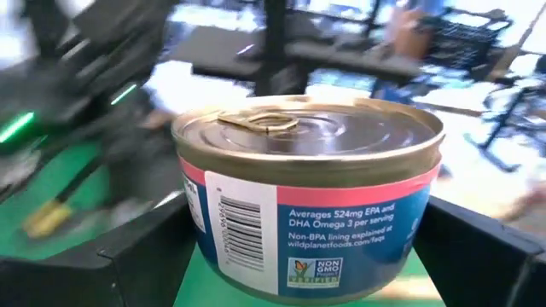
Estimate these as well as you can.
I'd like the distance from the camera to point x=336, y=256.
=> 7.1 cm
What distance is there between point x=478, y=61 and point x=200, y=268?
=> 302.6 cm
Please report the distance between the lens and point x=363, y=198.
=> 6.5 cm
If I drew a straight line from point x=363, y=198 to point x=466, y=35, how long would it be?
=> 299.0 cm
